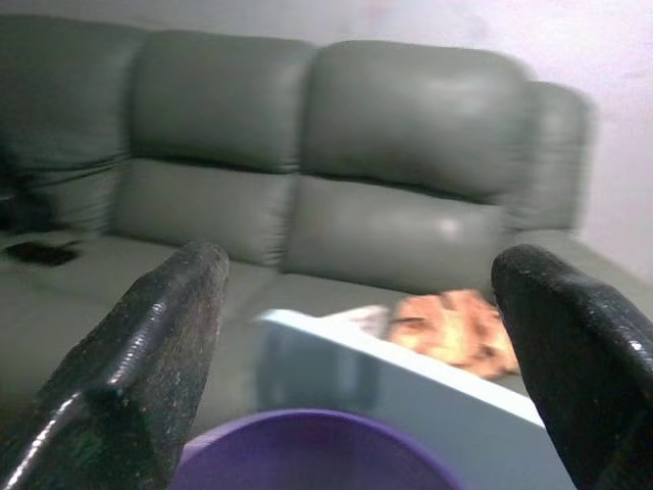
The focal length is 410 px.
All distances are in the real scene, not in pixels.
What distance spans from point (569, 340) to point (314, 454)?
0.399 metres

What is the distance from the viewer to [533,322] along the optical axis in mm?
83

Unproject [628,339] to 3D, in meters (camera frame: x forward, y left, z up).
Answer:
(0.061, -0.044, -0.015)

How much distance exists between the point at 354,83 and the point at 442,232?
38.7 centimetres

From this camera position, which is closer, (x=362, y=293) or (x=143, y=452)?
(x=143, y=452)

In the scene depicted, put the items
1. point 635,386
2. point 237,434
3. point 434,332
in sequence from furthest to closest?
point 434,332
point 237,434
point 635,386

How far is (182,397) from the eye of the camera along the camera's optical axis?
0.239ft

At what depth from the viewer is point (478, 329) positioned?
780 millimetres

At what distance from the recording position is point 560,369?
7.4cm

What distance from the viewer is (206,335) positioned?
0.279 ft

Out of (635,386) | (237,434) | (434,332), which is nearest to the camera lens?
(635,386)

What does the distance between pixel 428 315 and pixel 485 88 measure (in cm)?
50.4

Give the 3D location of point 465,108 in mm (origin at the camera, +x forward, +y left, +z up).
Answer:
(887, -300, 279)

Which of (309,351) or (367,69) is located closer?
(309,351)

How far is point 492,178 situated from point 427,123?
0.611 ft

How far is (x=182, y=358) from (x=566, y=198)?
1.017 meters

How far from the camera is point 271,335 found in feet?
1.524

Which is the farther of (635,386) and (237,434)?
(237,434)

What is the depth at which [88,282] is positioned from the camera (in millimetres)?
872

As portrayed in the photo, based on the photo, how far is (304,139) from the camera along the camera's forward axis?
0.989 meters

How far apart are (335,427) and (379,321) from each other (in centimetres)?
43.6

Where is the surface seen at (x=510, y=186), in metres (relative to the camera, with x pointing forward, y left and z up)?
(0.916, -0.409, 0.117)

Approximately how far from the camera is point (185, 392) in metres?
0.074
